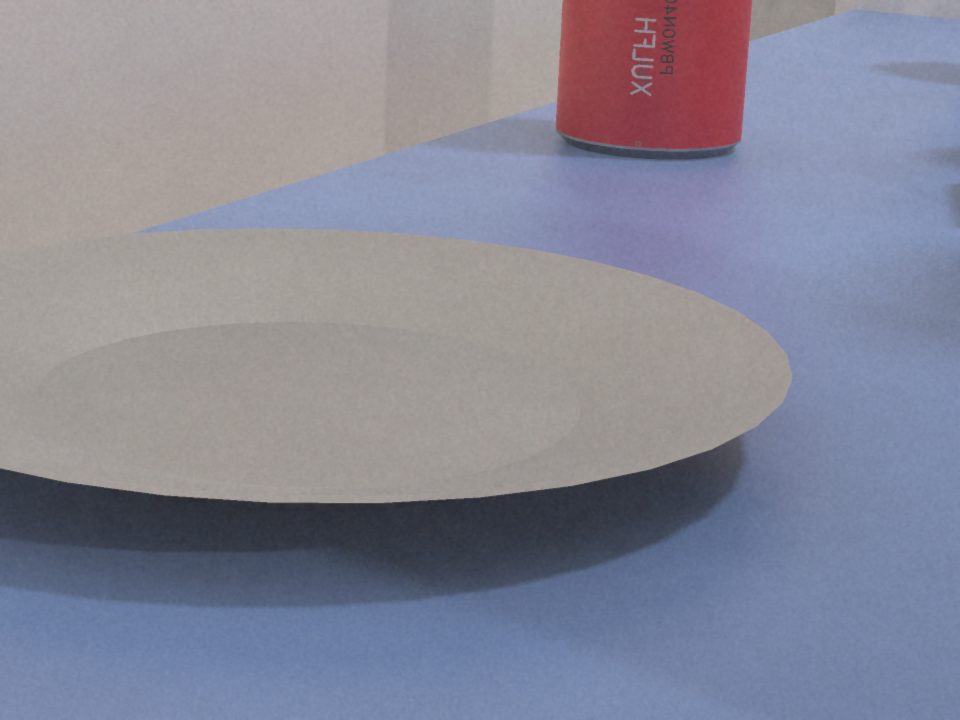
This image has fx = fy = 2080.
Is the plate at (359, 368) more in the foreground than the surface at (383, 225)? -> yes
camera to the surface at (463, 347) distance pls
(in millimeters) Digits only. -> 521
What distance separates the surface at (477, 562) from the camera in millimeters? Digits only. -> 395
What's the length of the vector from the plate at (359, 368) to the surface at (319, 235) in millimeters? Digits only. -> 84
